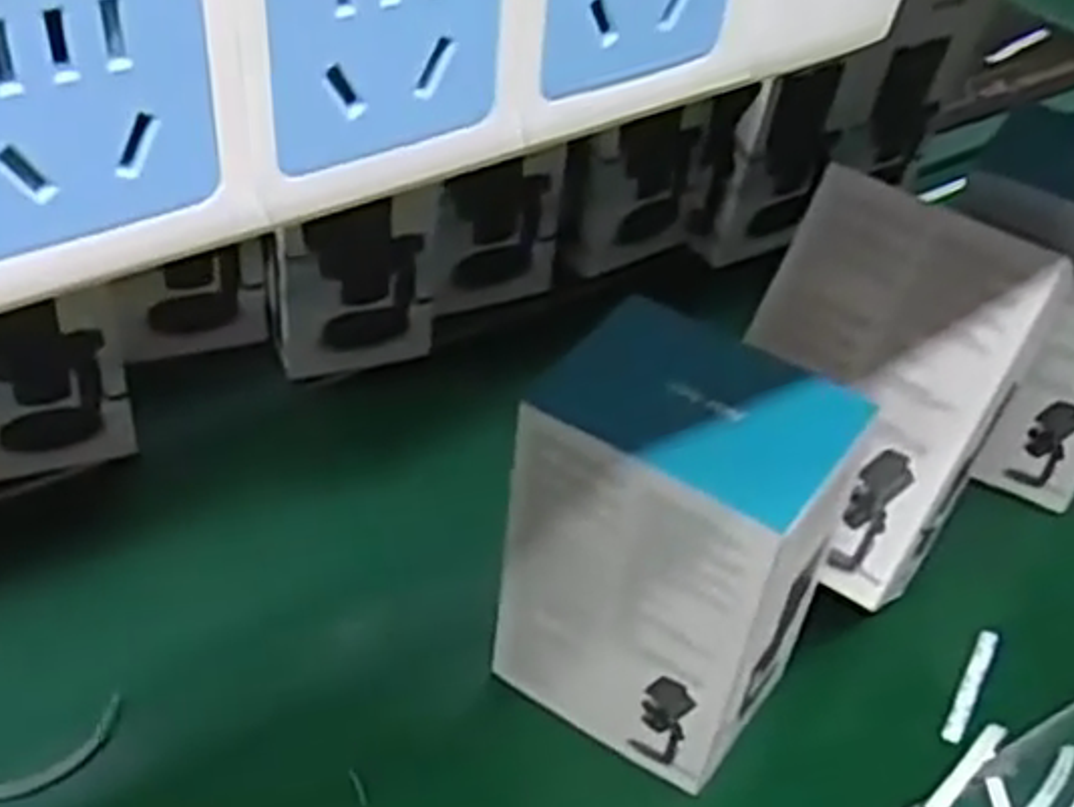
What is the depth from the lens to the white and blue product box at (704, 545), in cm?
72.2
